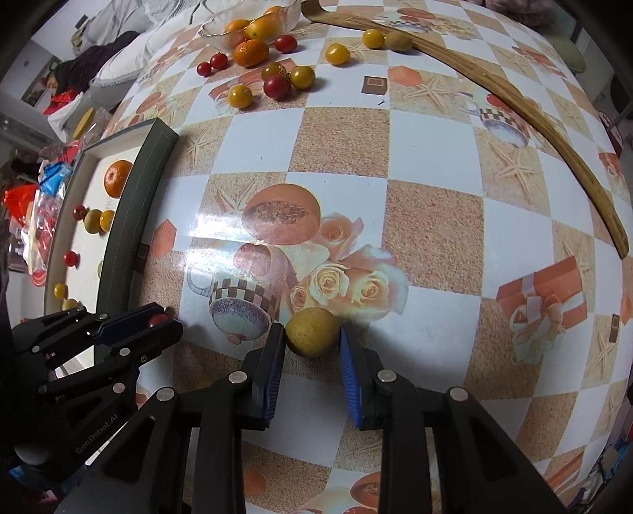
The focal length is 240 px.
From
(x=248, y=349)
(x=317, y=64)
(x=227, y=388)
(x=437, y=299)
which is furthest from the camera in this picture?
(x=317, y=64)

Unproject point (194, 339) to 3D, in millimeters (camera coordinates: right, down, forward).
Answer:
(-83, 49, 155)

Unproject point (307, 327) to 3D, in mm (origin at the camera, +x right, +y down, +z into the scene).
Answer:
(-1, 26, 109)

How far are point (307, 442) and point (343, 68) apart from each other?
0.962 ft

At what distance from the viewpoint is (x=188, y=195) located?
173 mm

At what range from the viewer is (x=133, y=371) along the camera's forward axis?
100 mm

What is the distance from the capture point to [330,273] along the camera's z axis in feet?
0.458

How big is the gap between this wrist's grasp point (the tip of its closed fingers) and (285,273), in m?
0.041

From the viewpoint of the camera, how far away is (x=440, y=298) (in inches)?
4.87

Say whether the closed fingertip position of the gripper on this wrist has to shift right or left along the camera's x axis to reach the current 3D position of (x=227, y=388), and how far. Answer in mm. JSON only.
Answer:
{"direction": "left", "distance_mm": 29}

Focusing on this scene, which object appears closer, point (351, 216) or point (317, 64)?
point (351, 216)

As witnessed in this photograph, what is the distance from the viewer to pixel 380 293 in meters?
0.132

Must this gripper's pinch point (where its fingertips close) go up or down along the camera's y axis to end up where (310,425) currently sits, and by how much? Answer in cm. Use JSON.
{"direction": "down", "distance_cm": 6.0}

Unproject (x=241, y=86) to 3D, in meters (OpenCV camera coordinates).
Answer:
(-0.059, -0.158, 0.159)

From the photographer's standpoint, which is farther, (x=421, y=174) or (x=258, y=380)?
(x=421, y=174)

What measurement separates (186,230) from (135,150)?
6.16 inches

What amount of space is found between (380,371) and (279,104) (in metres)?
0.202

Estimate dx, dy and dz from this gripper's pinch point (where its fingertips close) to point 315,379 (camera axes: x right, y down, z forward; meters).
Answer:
(0.002, 0.028, 0.004)

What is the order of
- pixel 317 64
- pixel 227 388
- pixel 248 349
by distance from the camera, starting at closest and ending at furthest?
pixel 227 388, pixel 248 349, pixel 317 64

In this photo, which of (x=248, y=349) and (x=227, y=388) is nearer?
(x=227, y=388)

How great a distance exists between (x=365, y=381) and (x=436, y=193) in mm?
118

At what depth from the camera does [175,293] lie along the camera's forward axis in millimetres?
164

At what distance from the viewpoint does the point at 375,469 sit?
0.115 meters

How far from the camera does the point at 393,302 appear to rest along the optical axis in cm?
13.0

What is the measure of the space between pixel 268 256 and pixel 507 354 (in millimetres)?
166

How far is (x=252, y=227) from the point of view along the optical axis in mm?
155

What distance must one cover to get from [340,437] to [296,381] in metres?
0.047
